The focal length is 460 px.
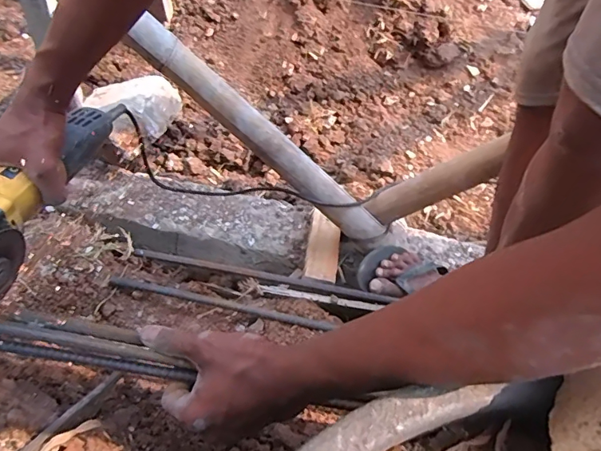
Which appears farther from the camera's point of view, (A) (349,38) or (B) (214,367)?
(A) (349,38)

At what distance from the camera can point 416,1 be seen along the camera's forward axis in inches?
48.50

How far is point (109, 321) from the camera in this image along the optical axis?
2.057ft

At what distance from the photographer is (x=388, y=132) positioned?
1.204 meters

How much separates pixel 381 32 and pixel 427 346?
1162 millimetres

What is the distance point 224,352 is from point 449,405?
17.3 centimetres

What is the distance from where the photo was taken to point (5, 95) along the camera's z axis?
1.123m

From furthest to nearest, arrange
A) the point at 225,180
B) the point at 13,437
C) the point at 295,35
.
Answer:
the point at 295,35
the point at 225,180
the point at 13,437

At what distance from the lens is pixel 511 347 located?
9.27 inches

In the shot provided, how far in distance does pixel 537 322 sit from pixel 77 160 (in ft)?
1.483

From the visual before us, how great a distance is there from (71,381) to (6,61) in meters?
1.092

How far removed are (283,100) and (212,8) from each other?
0.353m

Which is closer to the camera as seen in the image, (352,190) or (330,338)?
(330,338)

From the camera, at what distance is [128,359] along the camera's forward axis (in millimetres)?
400

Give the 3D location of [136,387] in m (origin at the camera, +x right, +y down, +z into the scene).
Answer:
(-0.195, 0.190, 0.532)

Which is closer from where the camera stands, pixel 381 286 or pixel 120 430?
pixel 120 430

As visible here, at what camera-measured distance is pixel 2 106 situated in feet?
3.598

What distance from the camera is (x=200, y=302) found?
0.694 meters

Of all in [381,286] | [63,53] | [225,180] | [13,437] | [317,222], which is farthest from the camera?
[225,180]

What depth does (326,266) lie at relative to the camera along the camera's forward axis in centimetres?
84.1

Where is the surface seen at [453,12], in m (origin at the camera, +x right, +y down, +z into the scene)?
(0.419, -0.591, 1.287)

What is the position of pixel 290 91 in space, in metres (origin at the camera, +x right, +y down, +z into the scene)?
(-0.028, -0.354, 1.197)

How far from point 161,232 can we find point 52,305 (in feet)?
1.013
